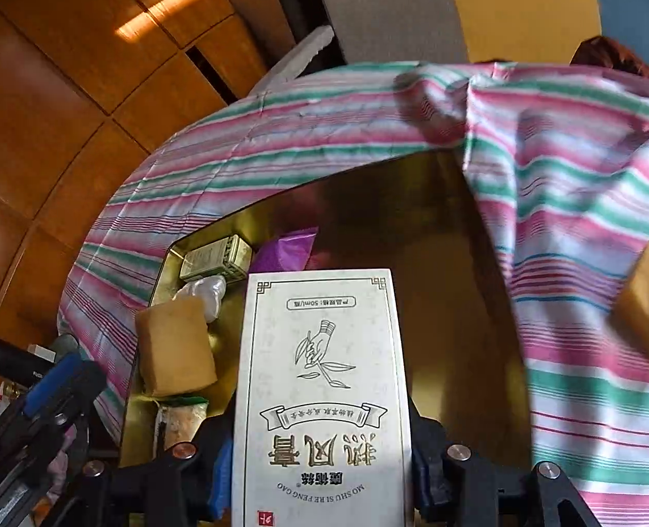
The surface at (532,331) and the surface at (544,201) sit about 4 inches from each other.
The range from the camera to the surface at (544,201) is 8 inches.
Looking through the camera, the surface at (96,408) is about 12 inches away.
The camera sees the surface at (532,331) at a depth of 6 inches.
